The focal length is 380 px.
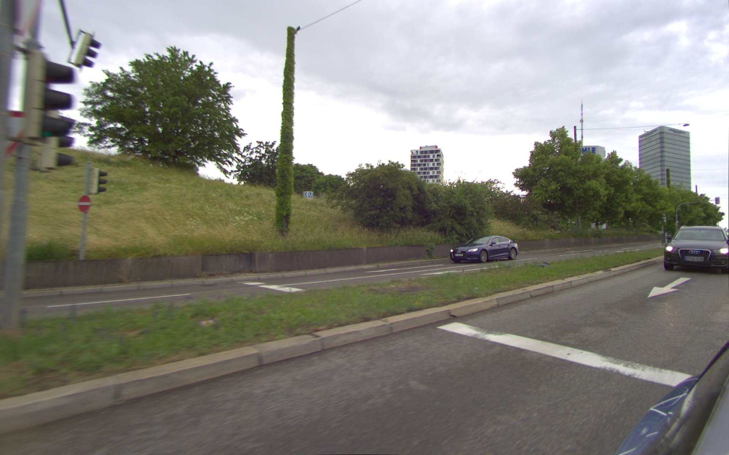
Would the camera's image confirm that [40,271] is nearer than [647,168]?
Yes

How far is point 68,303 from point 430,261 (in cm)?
1582

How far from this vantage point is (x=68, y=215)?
15.7m

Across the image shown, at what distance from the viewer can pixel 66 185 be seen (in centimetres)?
1891

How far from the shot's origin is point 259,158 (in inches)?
2142

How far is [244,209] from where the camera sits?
2052 cm

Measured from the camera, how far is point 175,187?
2256 cm

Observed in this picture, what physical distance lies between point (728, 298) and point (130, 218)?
20013 mm

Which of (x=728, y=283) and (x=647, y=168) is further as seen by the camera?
(x=647, y=168)

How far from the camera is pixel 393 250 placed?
1986 centimetres

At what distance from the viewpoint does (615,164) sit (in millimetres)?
43463

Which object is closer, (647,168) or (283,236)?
(283,236)

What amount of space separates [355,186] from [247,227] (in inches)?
291

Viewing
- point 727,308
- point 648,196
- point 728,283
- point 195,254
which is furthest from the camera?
point 648,196

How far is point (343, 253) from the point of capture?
702 inches

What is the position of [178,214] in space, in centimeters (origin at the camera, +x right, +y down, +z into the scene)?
(-856, -40, 1777)

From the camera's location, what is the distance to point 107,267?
12640mm

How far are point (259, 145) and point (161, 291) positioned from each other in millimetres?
45708

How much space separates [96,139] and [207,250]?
2310 centimetres

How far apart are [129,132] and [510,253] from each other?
31.4 m

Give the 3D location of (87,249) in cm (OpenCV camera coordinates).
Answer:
(-952, 88, 1317)

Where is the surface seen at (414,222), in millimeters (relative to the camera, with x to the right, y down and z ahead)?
(3746, -90, 25947)

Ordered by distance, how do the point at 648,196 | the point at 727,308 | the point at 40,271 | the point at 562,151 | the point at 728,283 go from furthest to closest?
the point at 648,196 → the point at 562,151 → the point at 40,271 → the point at 728,283 → the point at 727,308
